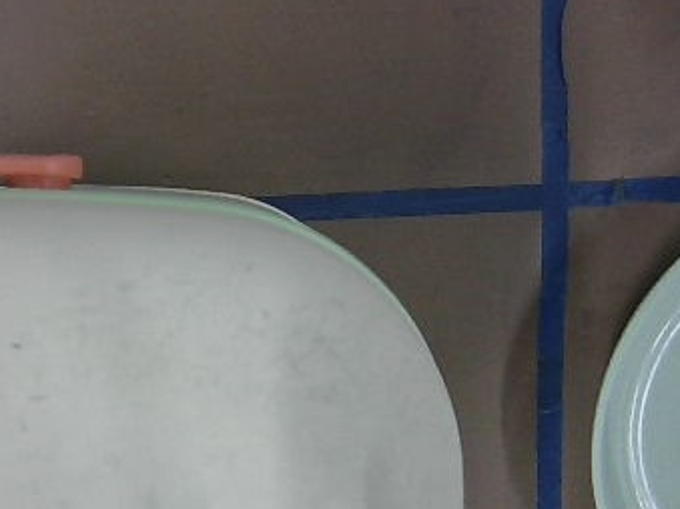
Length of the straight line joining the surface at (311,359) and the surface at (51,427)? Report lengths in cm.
5.0
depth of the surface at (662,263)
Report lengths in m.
0.365
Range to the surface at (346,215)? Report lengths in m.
0.351
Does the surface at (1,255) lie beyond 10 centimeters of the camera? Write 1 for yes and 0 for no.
1
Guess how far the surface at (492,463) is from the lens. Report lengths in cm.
36.8
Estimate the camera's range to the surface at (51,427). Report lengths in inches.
6.6
